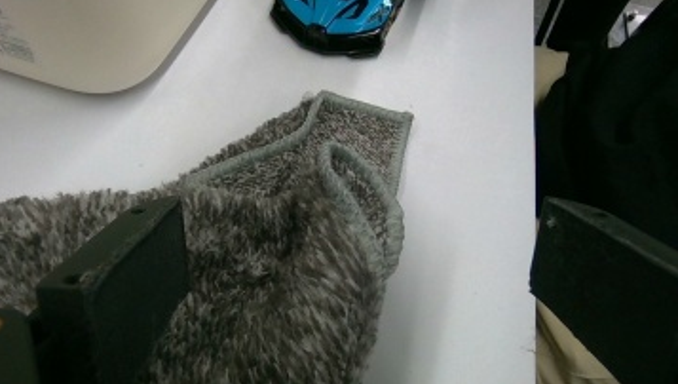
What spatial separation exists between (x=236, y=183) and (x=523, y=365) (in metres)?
0.14

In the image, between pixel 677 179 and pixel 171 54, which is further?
pixel 677 179

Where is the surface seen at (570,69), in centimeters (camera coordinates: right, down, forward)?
(20.2, -10.7, 36.6)

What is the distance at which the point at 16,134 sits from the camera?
0.18 metres

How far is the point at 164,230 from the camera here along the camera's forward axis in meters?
0.08

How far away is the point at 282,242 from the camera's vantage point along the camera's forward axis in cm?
14.7

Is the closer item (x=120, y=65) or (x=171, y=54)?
(x=120, y=65)

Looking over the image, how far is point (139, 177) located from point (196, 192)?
0.07 metres

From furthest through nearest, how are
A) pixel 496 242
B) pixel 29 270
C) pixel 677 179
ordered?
pixel 677 179
pixel 496 242
pixel 29 270

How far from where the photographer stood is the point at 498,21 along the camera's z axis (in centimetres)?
25.6

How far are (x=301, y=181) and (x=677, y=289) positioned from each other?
10.2 cm

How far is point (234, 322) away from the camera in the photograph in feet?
0.43

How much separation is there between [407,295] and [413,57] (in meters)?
0.13

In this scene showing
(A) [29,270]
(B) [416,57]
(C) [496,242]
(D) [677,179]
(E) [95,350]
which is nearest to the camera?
(E) [95,350]

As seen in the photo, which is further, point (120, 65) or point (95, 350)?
point (120, 65)

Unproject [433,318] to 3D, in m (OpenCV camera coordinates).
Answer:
(0.038, 0.051, 0.170)

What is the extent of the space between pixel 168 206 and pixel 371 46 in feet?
0.56

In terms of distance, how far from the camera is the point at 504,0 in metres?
0.27

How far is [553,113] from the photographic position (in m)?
0.33

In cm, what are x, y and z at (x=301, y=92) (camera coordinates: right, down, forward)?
(-2.0, -5.2, 21.4)

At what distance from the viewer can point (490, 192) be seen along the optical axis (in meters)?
0.20

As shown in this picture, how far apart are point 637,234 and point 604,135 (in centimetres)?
25.7

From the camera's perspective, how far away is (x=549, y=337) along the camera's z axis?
26.9 centimetres
